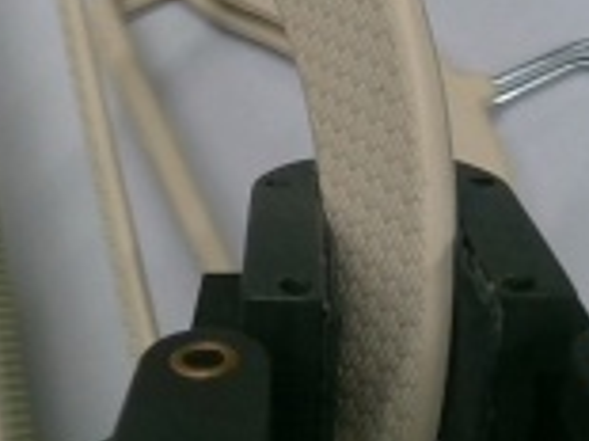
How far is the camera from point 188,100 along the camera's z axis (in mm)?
206

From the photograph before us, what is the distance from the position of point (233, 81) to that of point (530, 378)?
5.83 inches

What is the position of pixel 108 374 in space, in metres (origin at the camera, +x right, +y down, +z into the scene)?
(-0.040, 0.033, 0.180)

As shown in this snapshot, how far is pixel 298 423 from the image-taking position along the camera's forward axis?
0.075 meters

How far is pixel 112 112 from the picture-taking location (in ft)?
0.681

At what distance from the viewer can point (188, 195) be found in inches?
7.63

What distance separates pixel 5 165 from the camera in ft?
0.671

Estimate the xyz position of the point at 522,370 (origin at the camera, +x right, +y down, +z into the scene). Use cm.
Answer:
(1.9, 1.3, 7.1)

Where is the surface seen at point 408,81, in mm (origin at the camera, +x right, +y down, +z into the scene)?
(11, -13, 78)

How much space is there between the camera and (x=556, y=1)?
0.673 feet

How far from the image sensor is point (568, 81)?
19.6 cm

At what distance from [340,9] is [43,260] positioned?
13.1cm

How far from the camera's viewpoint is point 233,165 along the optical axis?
0.197 meters

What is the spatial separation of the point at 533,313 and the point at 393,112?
0.075ft

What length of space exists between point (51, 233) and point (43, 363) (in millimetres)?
31

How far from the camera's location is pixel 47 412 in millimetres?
179

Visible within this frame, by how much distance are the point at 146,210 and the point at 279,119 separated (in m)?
0.039

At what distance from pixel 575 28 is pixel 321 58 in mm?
137
